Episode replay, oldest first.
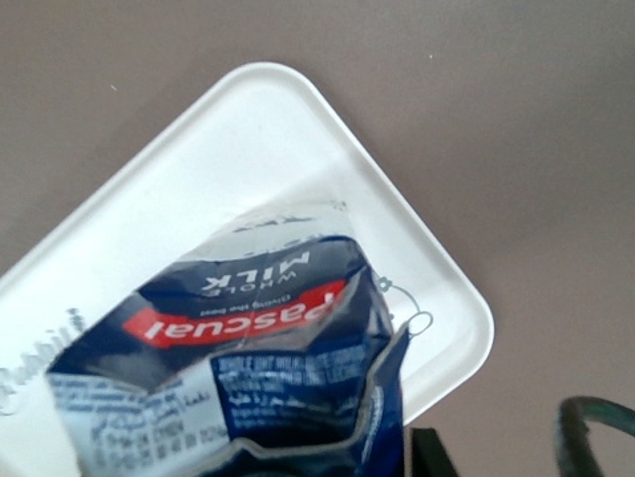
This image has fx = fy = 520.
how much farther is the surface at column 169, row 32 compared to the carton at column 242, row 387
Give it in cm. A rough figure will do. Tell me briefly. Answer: The surface at column 169, row 32 sits 17 cm further back.
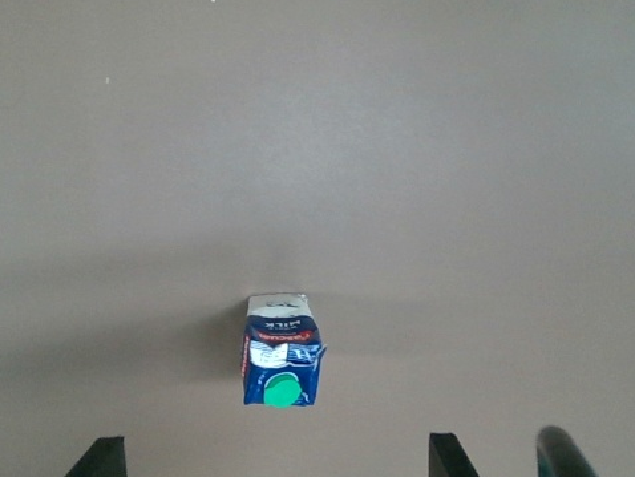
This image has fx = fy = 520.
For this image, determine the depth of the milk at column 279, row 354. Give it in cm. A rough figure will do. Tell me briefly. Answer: Roughly 46 cm from the viewpoint.
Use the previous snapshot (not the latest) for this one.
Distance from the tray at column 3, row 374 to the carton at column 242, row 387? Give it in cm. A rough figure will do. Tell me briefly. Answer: It comes to 26 cm.
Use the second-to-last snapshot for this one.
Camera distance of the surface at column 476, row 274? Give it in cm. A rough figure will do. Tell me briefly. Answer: Maybe 30 cm.
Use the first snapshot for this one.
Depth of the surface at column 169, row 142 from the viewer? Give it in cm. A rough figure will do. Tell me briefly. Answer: Maybe 27 cm.
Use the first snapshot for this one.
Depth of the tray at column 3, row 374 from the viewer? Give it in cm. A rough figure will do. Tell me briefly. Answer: 29 cm, roughly.
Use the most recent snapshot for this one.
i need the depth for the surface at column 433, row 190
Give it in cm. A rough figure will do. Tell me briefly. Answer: Looks like 67 cm.
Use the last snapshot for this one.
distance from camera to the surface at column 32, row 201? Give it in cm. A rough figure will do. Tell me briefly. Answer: Close to 60 cm.
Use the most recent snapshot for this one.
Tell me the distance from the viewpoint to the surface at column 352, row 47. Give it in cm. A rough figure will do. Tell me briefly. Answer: About 64 cm from the camera.
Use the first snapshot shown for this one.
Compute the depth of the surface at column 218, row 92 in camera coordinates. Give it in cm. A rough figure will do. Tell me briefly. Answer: Maybe 27 cm.
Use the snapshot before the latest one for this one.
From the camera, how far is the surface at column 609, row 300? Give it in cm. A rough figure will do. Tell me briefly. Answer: Somewhere near 31 cm.
